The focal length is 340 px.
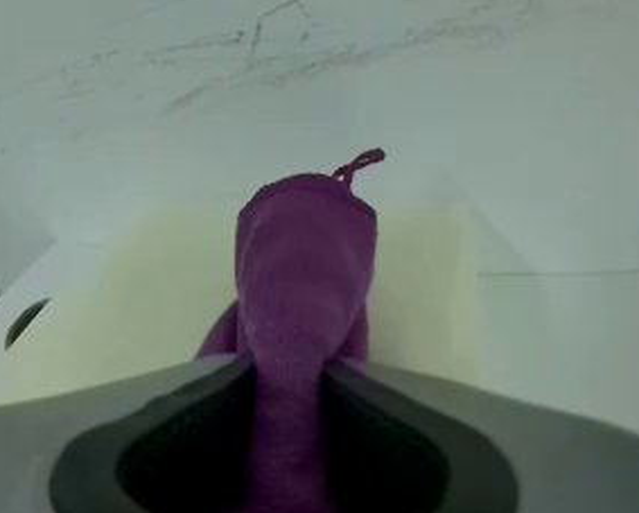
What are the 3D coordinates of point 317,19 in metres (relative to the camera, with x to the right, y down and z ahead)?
(0.001, -0.109, 0.134)

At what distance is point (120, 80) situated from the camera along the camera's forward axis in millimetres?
181

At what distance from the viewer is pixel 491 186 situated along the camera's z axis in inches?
6.83

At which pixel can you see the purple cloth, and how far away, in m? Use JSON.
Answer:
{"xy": [287, 387], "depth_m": 0.104}

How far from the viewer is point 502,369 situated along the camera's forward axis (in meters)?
0.174

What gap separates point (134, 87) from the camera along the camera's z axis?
18.2 cm

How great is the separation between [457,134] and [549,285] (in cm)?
11.5

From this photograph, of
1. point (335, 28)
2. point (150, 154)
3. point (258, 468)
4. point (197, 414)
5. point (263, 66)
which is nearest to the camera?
point (197, 414)

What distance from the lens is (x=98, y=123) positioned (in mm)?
212

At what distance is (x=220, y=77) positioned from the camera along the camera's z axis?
0.166m

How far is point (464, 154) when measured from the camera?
0.165 metres

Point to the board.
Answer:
[132,297]

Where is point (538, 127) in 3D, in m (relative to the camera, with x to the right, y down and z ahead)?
(0.108, -0.058, 0.145)

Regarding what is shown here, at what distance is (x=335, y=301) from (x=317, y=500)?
6.6 cm

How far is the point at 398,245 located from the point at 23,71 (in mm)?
321

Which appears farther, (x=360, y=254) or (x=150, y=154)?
(x=150, y=154)

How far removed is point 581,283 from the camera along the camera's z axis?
0.626ft

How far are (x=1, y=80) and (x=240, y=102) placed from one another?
0.258 metres
